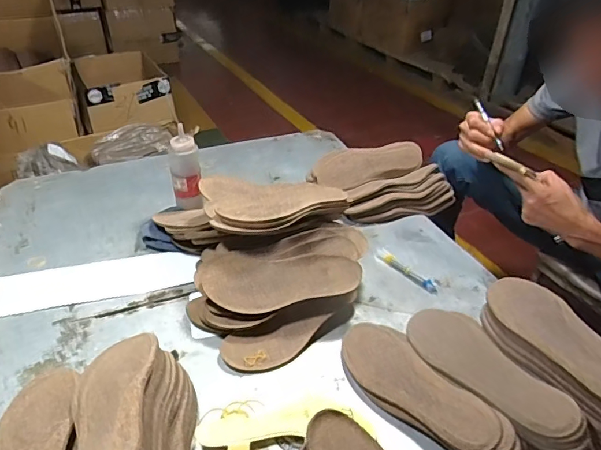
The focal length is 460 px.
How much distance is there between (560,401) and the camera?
21.56 inches

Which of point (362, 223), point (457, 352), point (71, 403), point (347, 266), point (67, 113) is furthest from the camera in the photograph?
point (67, 113)

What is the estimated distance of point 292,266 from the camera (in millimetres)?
733

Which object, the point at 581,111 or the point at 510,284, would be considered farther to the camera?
the point at 581,111

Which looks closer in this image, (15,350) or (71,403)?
(71,403)

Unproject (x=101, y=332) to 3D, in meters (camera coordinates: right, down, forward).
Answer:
(-0.323, 0.172, 0.717)

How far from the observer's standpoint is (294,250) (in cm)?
74.5

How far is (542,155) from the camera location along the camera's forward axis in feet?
8.625

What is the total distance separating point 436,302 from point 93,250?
2.152ft

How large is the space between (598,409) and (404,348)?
219 millimetres

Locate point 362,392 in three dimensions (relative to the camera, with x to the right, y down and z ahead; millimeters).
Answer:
(82, 230, 651)

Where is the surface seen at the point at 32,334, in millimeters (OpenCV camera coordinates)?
(-430, 176, 702)

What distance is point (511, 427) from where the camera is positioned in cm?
55.4

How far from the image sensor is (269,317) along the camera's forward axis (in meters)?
0.722

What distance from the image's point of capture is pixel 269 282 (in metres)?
0.725

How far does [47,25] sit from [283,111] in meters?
1.295

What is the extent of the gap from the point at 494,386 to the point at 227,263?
40.4 centimetres

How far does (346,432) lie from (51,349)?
1.677 ft

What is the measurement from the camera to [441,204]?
3.443 feet

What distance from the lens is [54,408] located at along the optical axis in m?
0.525

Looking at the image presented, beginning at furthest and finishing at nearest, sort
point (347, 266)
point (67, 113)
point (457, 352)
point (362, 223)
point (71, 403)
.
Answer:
point (67, 113) > point (362, 223) > point (347, 266) > point (457, 352) > point (71, 403)

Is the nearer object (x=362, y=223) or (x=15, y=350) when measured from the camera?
(x=15, y=350)

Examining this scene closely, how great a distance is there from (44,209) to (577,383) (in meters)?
1.028
